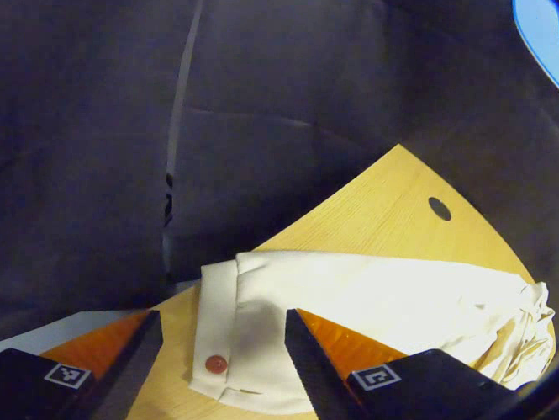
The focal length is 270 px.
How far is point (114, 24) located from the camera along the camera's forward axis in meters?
0.21

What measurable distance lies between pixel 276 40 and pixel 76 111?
13.35 inches

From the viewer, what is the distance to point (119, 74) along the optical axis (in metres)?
0.27

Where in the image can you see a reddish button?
(216,364)

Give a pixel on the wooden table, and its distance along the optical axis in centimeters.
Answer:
(387, 204), 29.9 centimeters

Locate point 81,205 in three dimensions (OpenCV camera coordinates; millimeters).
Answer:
(-316, -3, 348)

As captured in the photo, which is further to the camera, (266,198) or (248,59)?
(266,198)

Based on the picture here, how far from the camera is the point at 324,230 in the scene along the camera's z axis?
23.6cm

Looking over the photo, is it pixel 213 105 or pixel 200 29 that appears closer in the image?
pixel 200 29

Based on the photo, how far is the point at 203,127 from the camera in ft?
1.48

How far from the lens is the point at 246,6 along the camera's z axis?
0.986 ft

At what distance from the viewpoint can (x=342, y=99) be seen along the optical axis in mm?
489

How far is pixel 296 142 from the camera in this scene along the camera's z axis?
56.5 cm

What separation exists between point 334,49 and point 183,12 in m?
0.27

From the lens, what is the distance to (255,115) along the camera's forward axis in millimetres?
480

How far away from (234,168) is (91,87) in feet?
1.12

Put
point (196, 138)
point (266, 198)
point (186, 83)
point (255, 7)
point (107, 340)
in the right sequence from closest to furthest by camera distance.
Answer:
1. point (107, 340)
2. point (255, 7)
3. point (186, 83)
4. point (196, 138)
5. point (266, 198)

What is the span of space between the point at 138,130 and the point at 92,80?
0.399 feet

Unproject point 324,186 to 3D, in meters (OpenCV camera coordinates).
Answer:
(0.115, -0.065, 0.666)
